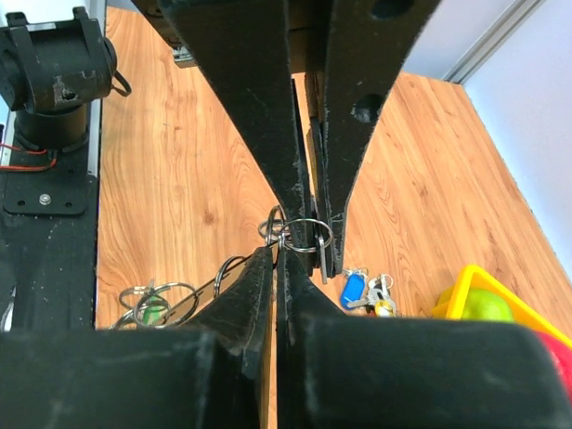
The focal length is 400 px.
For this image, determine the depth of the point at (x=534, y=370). around 3.2 centimeters
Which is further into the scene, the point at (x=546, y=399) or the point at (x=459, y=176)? the point at (x=459, y=176)
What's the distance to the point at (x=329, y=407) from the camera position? around 3.0 centimeters
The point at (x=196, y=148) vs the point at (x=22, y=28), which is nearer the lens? the point at (x=22, y=28)
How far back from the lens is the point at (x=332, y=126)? around 10.2 centimeters
